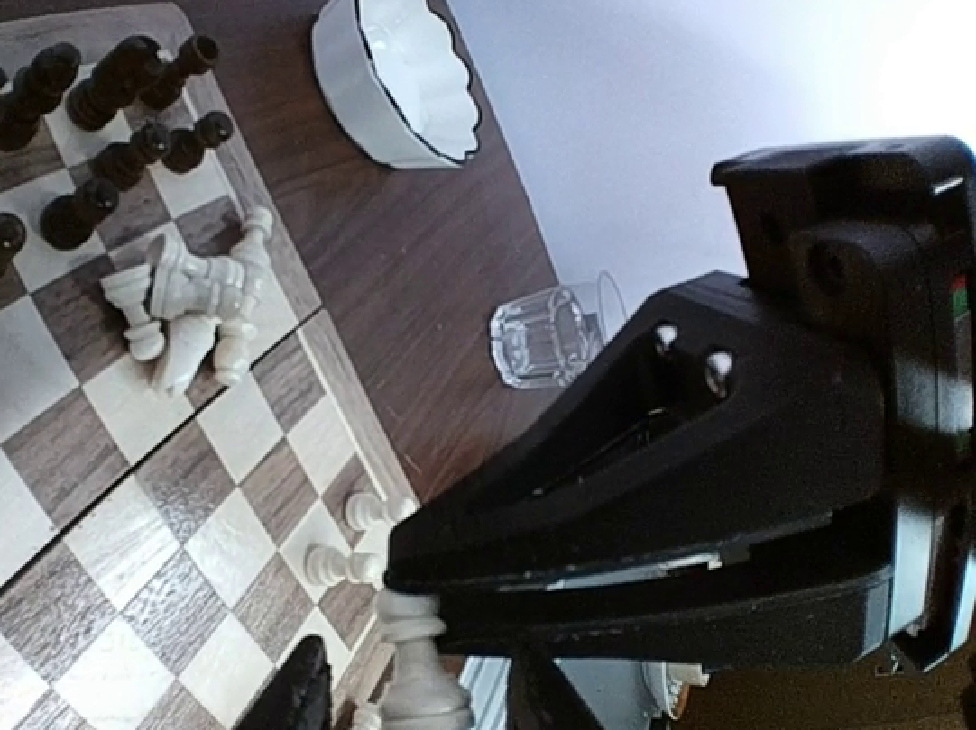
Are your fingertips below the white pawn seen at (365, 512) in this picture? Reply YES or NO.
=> YES.
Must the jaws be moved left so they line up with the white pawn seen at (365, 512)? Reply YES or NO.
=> YES
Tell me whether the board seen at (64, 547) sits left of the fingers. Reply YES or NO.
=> YES
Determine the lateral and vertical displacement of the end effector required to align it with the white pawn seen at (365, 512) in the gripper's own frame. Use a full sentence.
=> To center the white pawn seen at (365, 512) on the tool axis, the gripper moves 23 mm left and 72 mm down.
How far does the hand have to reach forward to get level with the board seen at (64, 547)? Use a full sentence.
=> For the fingertips to be even with the board seen at (64, 547), the arm must advance 41 mm.
